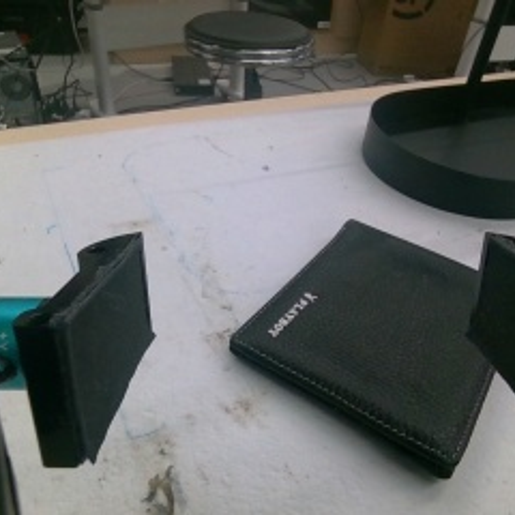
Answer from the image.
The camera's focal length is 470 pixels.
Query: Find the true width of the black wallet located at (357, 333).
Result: I'd say 3.8 inches.
